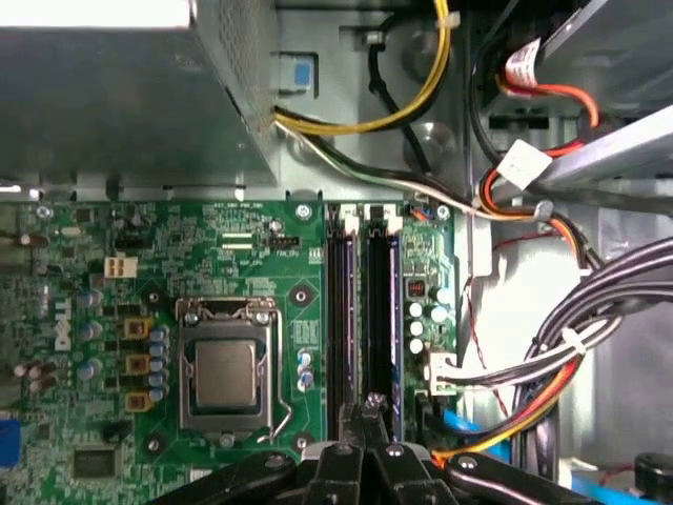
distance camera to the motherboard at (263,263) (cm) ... 21.6
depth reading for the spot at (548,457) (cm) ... 16.2
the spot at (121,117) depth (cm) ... 12.1
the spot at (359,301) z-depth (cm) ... 21.4
